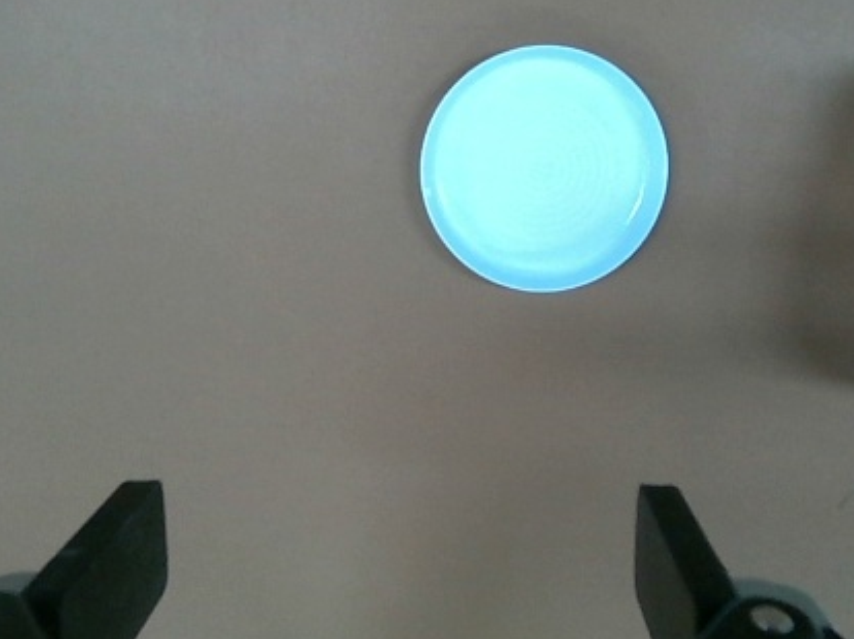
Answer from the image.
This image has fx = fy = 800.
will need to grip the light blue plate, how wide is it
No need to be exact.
~185 mm
